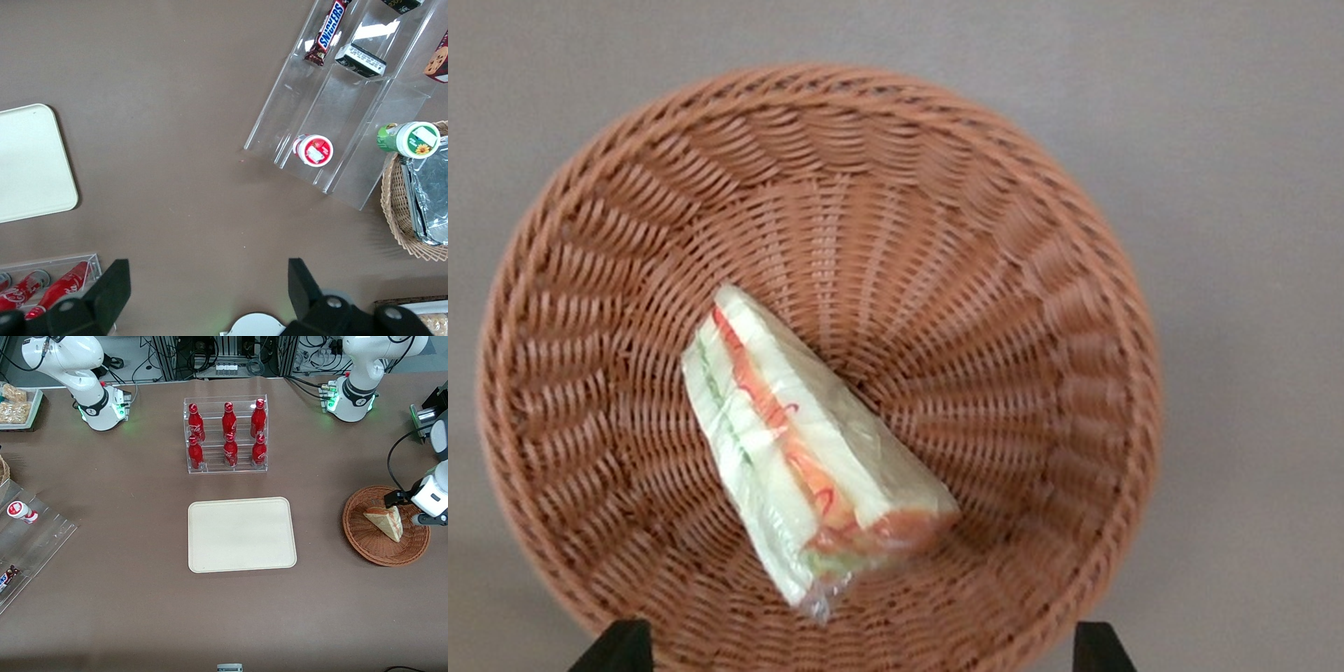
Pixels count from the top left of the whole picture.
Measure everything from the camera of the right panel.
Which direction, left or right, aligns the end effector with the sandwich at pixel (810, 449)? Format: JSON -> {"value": "left"}
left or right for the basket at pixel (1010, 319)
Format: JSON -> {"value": "right"}
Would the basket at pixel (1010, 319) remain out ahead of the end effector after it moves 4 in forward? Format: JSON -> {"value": true}
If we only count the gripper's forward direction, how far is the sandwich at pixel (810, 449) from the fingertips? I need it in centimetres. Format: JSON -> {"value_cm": 9.7}
